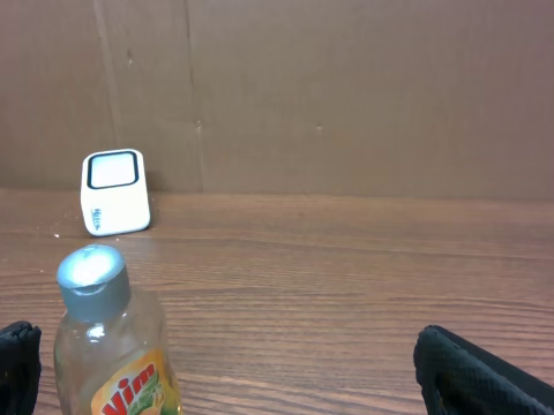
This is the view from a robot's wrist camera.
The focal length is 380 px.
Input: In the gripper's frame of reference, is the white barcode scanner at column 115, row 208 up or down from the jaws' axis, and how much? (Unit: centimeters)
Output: down 14.3 cm
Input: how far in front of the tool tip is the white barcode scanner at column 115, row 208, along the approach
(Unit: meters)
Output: 0.391 m
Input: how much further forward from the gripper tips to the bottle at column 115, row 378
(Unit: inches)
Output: 2.2 in
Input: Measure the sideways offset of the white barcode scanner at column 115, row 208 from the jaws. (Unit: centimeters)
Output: left 16.8 cm
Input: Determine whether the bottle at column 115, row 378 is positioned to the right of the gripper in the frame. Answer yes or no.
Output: no
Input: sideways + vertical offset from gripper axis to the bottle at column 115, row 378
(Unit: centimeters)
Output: left 5.8 cm; down 7.8 cm
